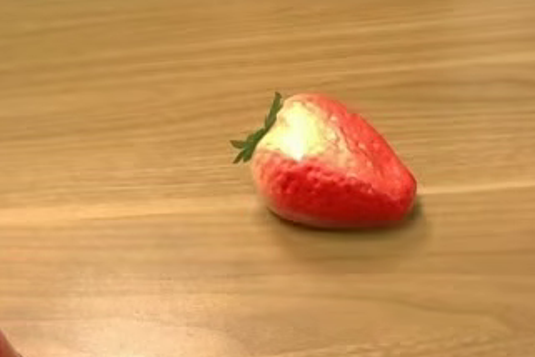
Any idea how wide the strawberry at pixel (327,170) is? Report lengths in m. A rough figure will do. 0.07 meters.
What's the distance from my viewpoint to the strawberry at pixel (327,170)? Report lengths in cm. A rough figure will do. 28 centimeters.
